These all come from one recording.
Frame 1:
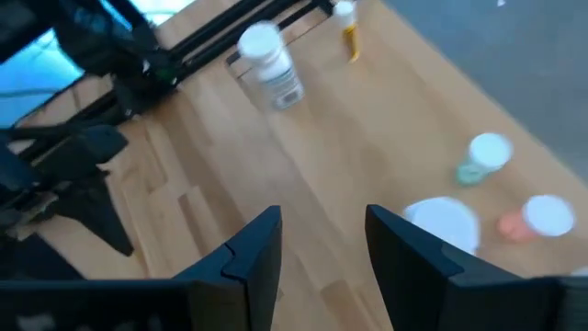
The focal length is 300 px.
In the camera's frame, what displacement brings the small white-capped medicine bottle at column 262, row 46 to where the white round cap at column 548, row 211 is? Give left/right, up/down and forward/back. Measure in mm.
right 196 mm, then down 138 mm, then back 78 mm
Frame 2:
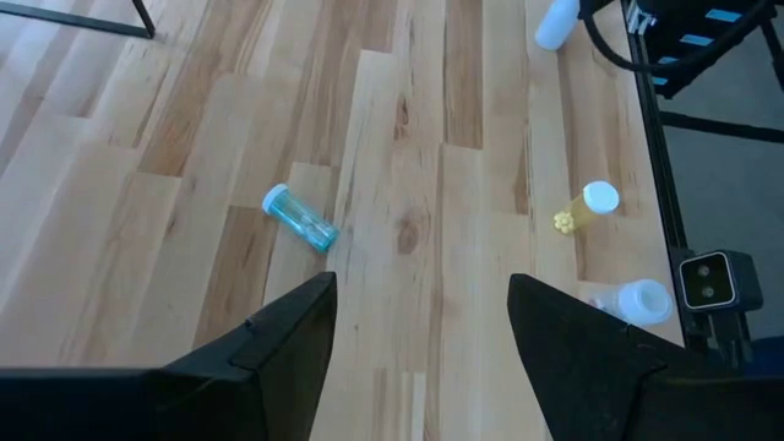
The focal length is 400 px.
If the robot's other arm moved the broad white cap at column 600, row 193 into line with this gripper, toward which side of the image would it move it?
left
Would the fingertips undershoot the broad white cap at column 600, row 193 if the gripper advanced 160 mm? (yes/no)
yes
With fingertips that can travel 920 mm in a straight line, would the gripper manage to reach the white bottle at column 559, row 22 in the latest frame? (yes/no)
yes
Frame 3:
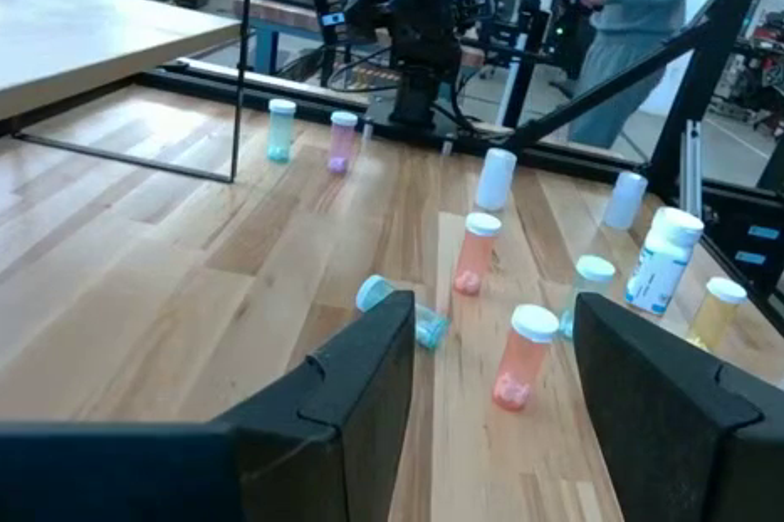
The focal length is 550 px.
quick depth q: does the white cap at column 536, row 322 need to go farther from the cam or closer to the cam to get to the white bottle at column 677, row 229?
farther
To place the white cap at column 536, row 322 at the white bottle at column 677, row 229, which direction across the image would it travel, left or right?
right
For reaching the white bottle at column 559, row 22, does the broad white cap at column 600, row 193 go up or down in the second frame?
up
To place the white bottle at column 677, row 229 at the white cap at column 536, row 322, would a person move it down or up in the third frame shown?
down
